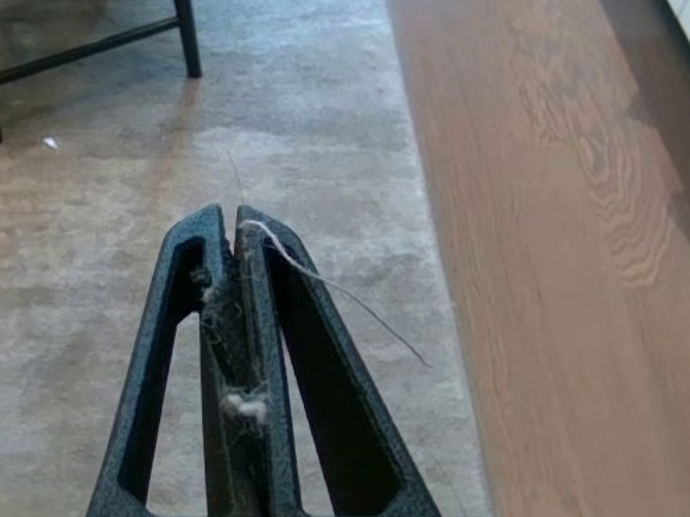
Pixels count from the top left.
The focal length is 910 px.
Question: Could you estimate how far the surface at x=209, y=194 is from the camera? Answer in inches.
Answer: 53.8in

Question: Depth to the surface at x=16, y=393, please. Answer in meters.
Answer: 1.227m

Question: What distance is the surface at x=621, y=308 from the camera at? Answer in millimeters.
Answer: 1481mm

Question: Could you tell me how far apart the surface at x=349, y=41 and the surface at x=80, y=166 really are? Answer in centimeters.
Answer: 60.6cm

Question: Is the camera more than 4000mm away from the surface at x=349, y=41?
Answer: No

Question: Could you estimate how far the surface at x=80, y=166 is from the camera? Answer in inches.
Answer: 59.5in

